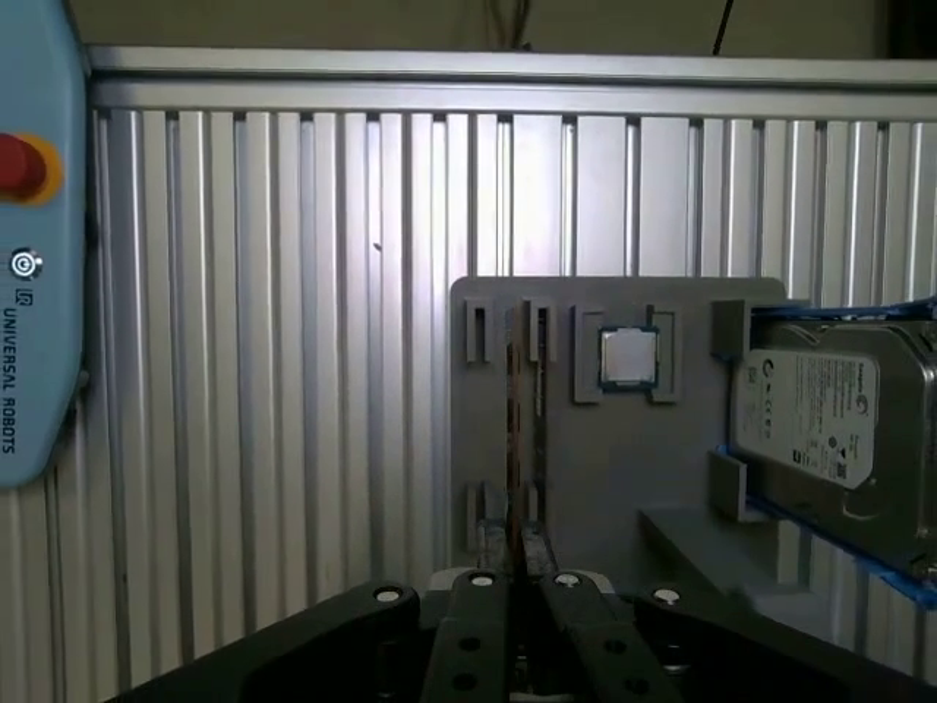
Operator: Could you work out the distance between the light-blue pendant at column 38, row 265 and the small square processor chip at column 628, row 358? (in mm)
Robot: 331 mm
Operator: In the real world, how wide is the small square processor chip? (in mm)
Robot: 34 mm
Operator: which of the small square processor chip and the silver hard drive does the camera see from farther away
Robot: the small square processor chip
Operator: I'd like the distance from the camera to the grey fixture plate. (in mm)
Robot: 356 mm
